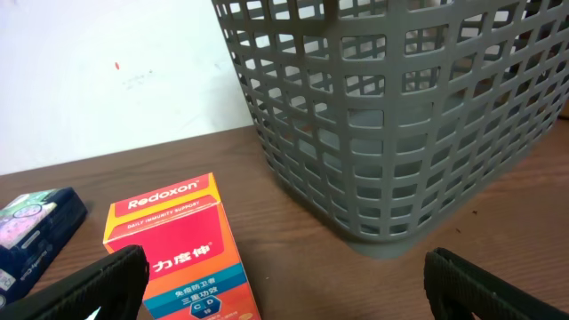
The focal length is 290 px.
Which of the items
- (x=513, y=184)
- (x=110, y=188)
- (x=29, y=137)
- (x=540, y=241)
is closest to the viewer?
(x=540, y=241)

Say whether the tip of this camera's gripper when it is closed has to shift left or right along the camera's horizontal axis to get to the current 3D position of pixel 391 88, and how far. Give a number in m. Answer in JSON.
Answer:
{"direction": "right", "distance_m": 0.060}

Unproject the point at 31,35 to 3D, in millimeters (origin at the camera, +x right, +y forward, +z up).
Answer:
(-435, 487, 214)

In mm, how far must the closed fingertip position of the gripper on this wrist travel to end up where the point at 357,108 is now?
117

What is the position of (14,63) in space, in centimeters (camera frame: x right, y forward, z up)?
(-48.0, 50.4, 17.1)

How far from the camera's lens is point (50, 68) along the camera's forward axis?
51.7 centimetres

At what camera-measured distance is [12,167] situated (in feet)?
1.955

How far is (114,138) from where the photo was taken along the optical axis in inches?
23.63

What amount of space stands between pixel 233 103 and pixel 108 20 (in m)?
0.256

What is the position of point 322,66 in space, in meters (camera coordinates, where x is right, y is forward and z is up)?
(0.023, 0.186, 0.061)

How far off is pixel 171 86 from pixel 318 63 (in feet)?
1.509

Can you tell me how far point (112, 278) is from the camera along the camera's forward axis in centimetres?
7.8

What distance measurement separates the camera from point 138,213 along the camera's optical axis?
0.175m

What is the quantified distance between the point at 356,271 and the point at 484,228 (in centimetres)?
14.6

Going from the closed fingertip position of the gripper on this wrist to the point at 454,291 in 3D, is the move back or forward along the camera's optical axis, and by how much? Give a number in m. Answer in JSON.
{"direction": "back", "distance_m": 0.017}

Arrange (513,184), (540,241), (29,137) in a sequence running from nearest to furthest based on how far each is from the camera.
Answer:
1. (540,241)
2. (513,184)
3. (29,137)

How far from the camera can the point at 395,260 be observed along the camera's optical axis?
28.4 cm

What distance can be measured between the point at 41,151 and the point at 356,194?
2.189ft

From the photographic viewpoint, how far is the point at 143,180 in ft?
1.625

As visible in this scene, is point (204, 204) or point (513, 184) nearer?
point (204, 204)

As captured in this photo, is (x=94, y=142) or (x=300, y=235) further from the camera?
(x=94, y=142)

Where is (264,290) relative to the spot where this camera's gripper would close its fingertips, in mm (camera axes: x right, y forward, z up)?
(-21, 184, -92)

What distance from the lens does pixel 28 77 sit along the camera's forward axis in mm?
518

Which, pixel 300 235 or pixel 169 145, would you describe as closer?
pixel 300 235

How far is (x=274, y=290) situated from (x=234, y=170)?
0.795 ft

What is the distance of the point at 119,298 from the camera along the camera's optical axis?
0.083 metres

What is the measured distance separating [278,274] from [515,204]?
27.8cm
